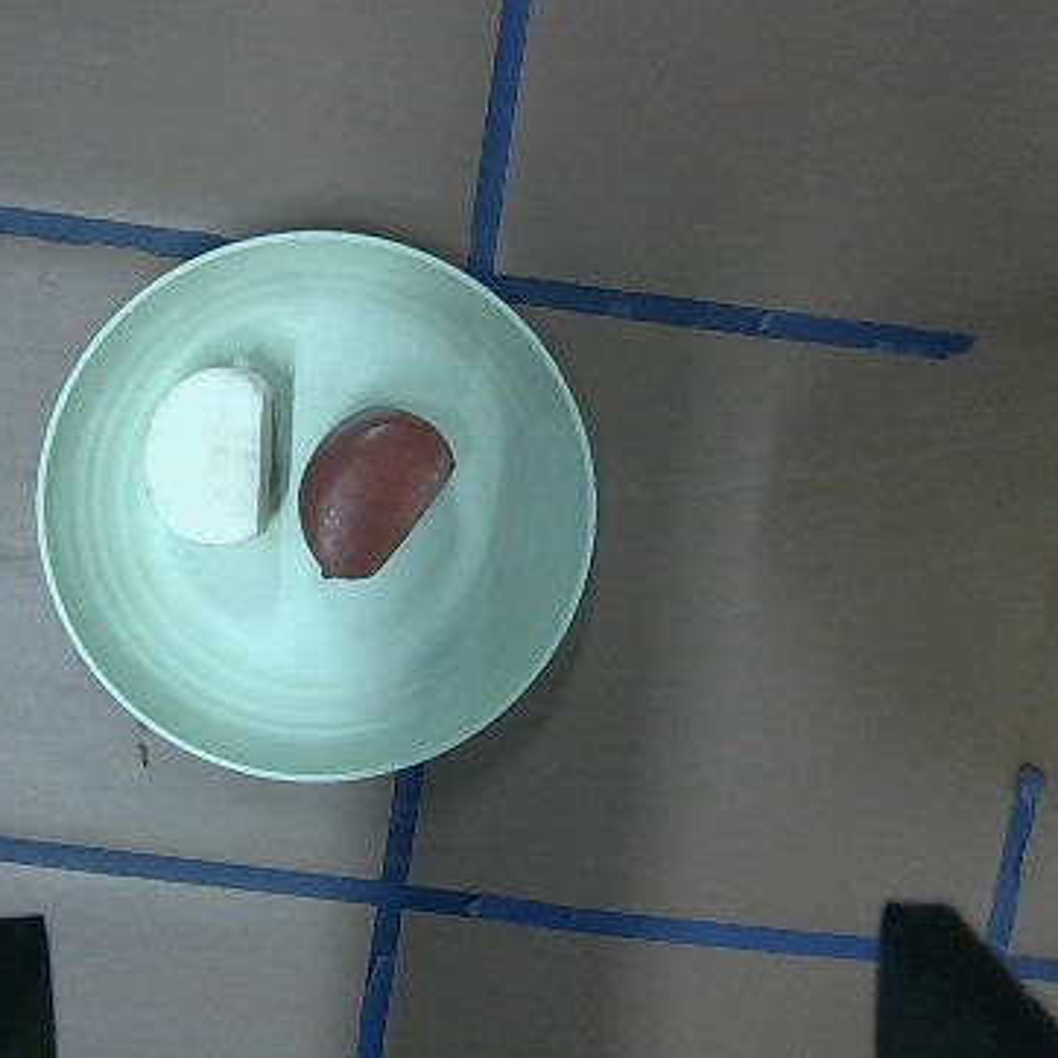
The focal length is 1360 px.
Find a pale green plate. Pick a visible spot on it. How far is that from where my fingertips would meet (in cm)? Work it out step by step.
Where the fingertips would meet: pixel (454, 950), depth: about 16.0 cm
Pale green plate: pixel (279, 670), depth: about 51.4 cm
Forward = object depth - fingertip depth = 51.4 - 16.0 = 35.4 cm
Right of the fingertips: about -3.9 cm
Down from the fingertips: about 2.1 cm
Distance = sqrt(forward^2 + right^2 + down^2) = sqrt(35.4^2 + (-3.9)^2 + 2.1^2) = 35.7 cm
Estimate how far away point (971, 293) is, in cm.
50.4
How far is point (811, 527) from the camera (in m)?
0.515
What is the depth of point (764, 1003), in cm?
54.0
